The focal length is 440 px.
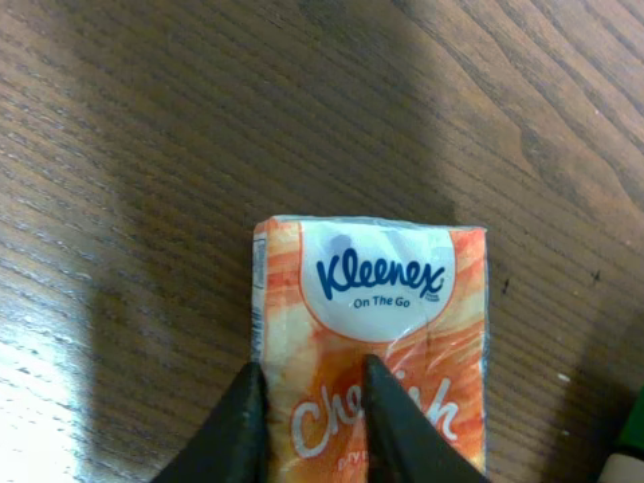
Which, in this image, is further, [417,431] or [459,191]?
[459,191]

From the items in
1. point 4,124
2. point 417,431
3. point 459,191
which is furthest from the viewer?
point 459,191

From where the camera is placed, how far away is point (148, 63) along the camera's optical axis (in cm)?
10.1

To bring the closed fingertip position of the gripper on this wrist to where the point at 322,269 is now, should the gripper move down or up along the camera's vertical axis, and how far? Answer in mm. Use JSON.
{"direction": "up", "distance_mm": 29}

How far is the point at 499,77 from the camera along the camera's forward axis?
13.8 cm

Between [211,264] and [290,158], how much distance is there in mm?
34

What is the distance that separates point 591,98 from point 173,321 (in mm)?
152

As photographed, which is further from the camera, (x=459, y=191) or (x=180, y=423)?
(x=459, y=191)

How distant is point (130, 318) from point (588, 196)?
14.7 cm

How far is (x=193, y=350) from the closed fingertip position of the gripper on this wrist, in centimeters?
2.9

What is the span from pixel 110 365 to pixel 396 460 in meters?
0.07

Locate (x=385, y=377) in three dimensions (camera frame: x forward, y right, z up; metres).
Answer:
(0.083, 0.012, -0.026)

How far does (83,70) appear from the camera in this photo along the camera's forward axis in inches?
3.79

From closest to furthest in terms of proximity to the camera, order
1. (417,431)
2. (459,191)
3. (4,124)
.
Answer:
(417,431), (4,124), (459,191)

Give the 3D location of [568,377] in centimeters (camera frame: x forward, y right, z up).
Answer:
(14.5, 8.0, -4.5)

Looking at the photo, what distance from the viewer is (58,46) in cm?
9.4

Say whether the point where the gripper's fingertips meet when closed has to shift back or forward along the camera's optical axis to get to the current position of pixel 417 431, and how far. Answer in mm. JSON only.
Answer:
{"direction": "back", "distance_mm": 31}

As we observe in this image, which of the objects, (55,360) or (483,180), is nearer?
(55,360)

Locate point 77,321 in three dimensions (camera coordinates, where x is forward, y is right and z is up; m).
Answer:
(0.095, -0.055, -0.018)

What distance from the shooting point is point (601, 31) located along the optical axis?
15.4cm

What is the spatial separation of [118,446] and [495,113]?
139mm

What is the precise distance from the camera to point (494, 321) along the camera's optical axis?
0.14 m

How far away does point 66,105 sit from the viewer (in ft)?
0.31

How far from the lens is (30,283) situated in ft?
0.30

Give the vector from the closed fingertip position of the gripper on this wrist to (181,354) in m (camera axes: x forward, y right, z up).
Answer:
(0.008, -0.029, 0.007)

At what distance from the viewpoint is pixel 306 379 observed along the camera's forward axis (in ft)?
0.28

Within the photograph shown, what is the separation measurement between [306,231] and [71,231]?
0.05m
